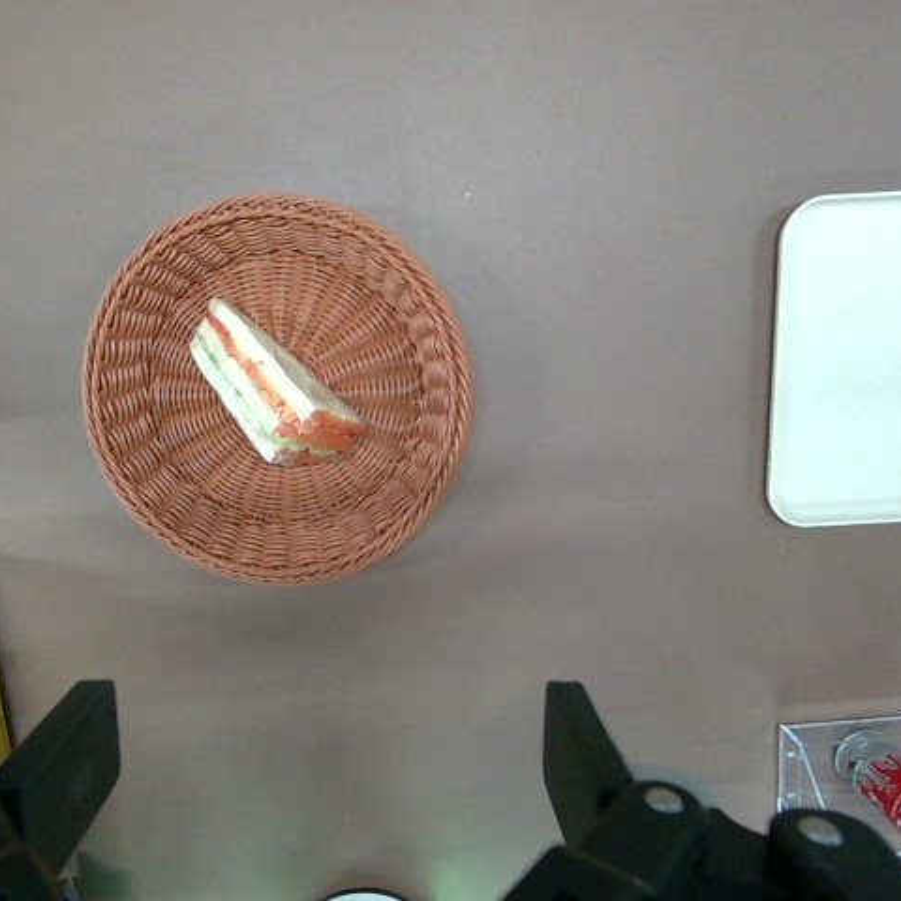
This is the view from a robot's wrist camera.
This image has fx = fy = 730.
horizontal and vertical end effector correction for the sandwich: 67 millimeters left, 47 millimeters up
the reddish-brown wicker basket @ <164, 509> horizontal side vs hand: Left
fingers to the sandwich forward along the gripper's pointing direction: 341 millimeters
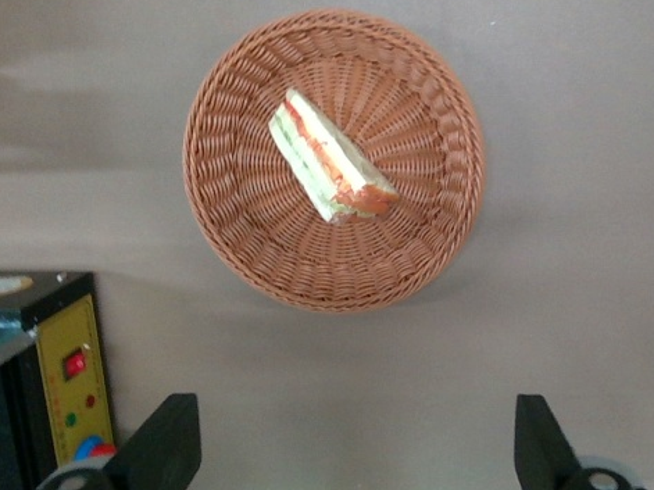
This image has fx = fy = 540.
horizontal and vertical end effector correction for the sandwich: 51 millimeters left, 64 millimeters up
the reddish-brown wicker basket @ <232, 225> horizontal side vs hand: Left
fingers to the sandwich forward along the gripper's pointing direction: 323 millimeters
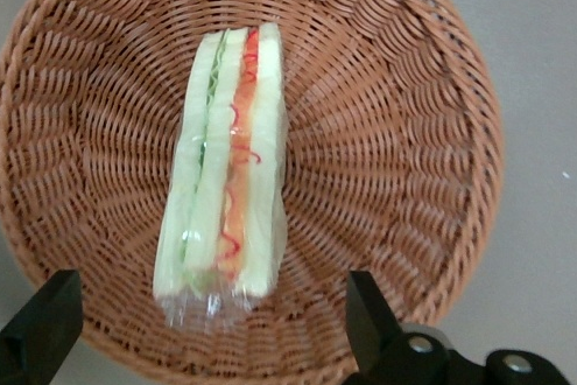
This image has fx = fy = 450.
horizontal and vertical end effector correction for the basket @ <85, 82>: 96 millimeters left, 63 millimeters up
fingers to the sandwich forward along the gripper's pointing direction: 52 millimeters
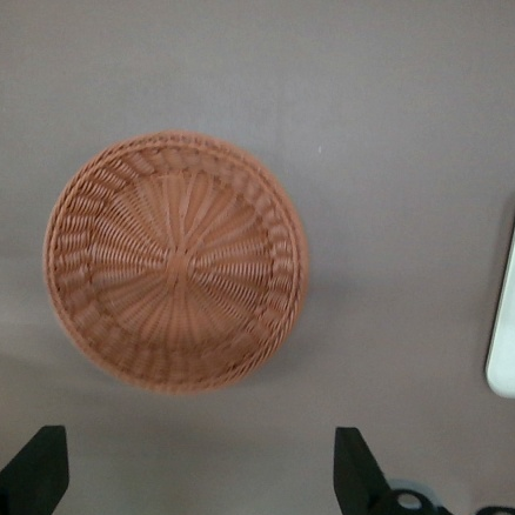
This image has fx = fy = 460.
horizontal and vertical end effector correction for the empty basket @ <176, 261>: 59 millimeters left, 20 millimeters up
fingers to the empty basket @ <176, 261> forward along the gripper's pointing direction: 389 millimeters
